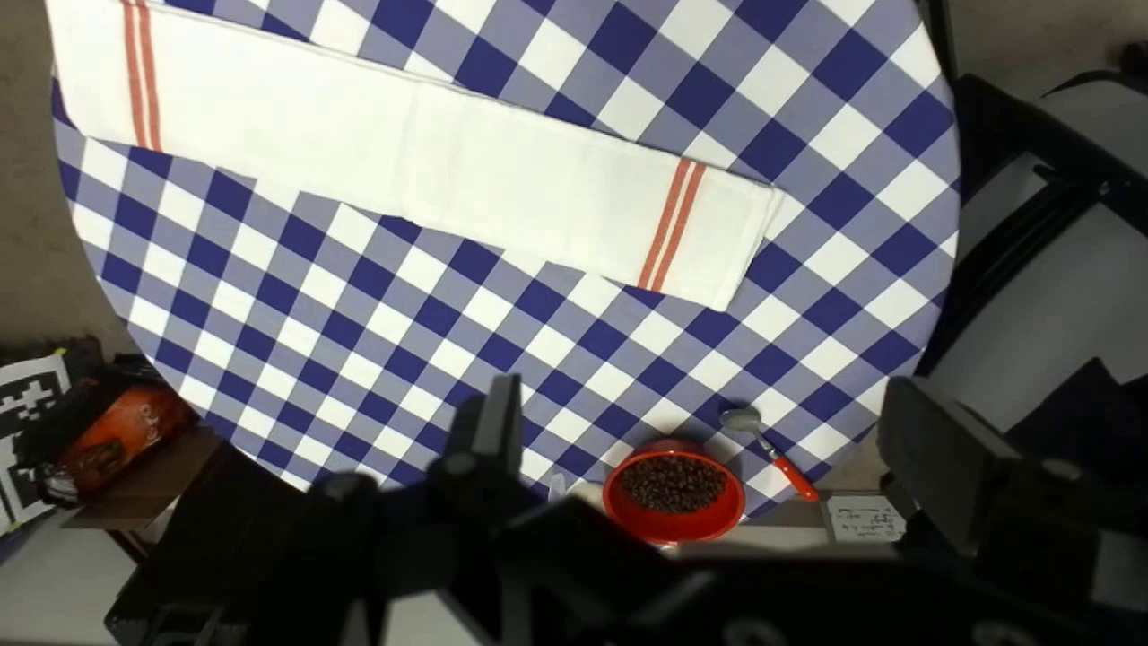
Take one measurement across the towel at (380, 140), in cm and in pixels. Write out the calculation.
True size ≈ 67.9 cm
Edges: (55, 50), (760, 245)
Size in pixels = sqrt((760 - 55)^2 + (245 - 50)^2) = 731 px
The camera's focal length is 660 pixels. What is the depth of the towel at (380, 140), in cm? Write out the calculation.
Distance = focal length * true size / size in pixels = 660 * 67.9 / 731 = 61.3 cm
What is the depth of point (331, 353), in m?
0.78
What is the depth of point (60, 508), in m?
1.67
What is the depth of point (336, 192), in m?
0.66
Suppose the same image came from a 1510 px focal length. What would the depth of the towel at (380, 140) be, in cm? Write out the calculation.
Distance = focal length * true size / size in pixels = 1510 * 67.9 / 731 = 140.3 cm
